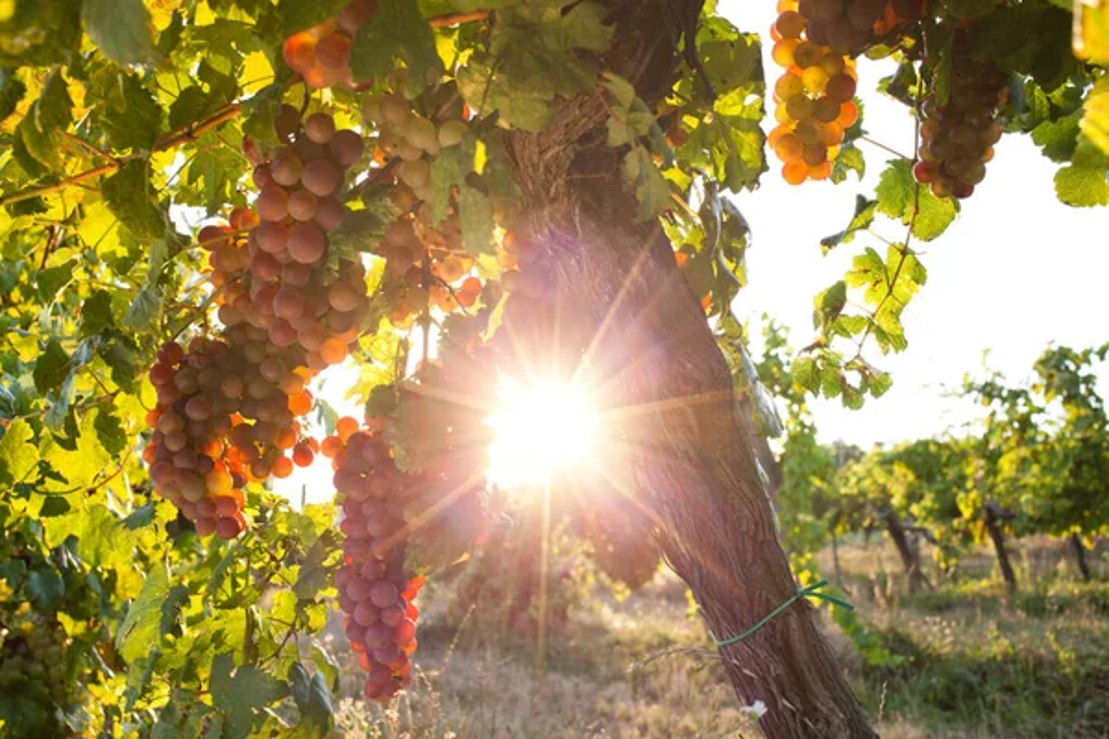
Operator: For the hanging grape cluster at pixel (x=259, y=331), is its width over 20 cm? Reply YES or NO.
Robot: NO.
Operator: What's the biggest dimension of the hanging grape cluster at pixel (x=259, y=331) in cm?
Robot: 28.1 cm.
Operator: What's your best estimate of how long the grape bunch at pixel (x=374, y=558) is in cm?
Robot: 18.3 cm.
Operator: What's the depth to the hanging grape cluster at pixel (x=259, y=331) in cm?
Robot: 77.6 cm.
